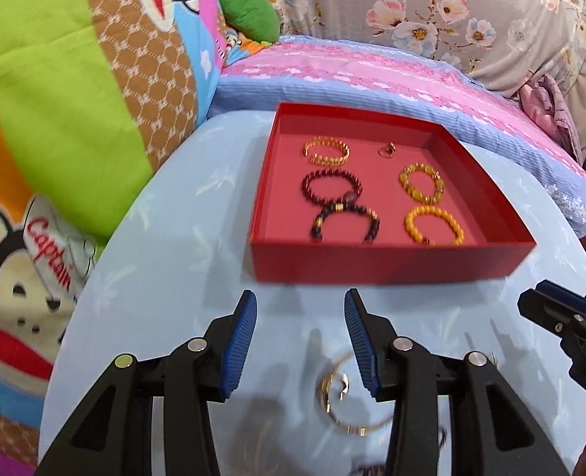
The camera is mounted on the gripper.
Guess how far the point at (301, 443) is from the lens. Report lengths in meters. 0.114 m.
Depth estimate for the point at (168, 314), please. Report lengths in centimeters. 16.2 cm.
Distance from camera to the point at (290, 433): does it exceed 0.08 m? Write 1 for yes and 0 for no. 1
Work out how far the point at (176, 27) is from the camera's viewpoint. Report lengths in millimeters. 245 mm.
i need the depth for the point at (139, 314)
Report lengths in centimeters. 15.9 cm.
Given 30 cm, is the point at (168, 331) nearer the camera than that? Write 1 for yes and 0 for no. 1
